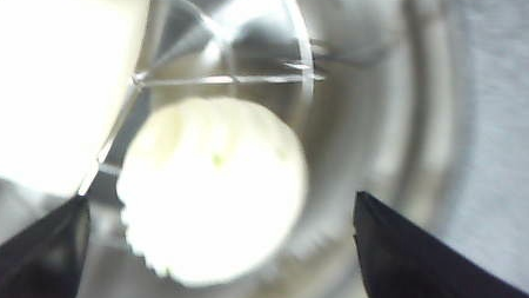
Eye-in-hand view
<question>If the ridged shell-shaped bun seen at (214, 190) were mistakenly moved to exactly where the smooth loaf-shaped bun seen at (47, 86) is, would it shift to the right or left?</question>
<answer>Left.</answer>
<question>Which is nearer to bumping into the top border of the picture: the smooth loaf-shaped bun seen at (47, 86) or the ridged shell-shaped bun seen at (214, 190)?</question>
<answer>The smooth loaf-shaped bun.</answer>
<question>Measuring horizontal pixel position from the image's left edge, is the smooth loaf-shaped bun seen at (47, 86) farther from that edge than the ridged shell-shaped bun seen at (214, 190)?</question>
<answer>No.</answer>
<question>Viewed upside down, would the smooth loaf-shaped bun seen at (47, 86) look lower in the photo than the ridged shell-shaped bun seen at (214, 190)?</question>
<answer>Yes.</answer>
